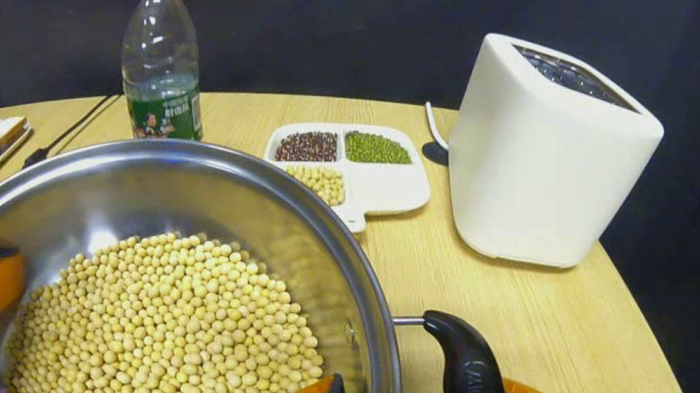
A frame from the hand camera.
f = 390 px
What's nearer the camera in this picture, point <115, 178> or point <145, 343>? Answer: Point <145, 343> sits closer.
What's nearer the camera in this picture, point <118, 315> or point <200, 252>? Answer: Point <118, 315> sits closer.
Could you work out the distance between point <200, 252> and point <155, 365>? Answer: 9.1 cm or so.
